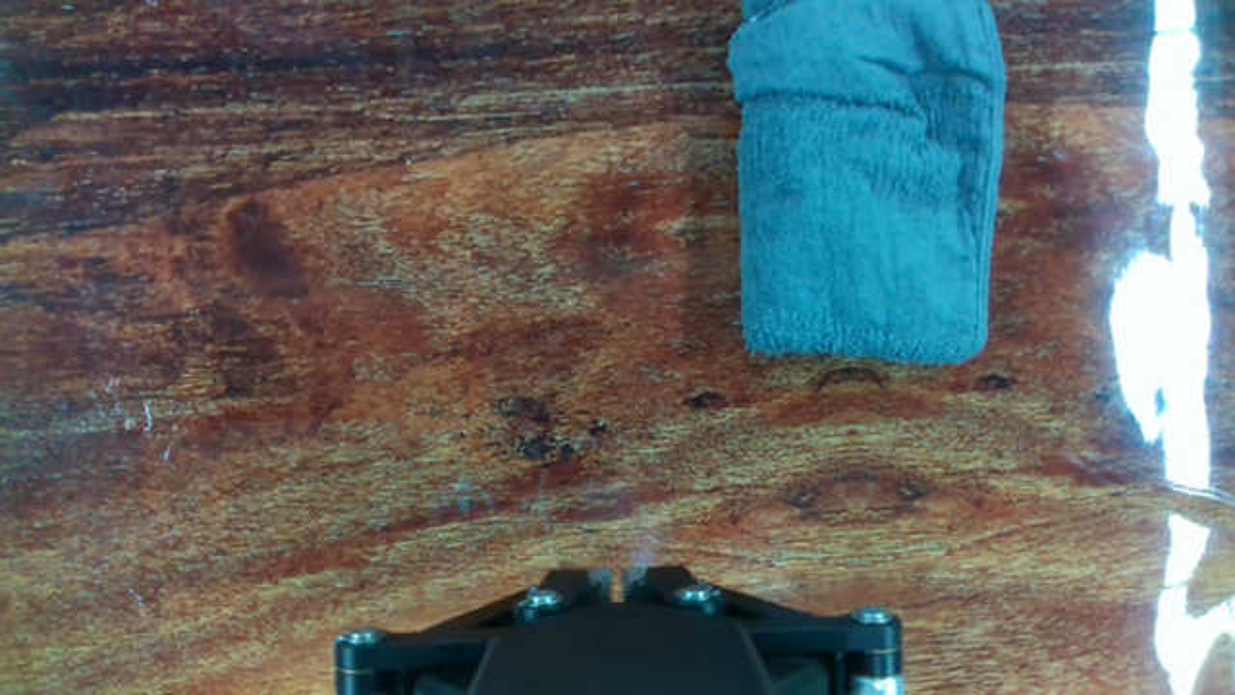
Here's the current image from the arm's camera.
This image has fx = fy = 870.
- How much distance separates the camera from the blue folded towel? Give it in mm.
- ~402 millimeters.
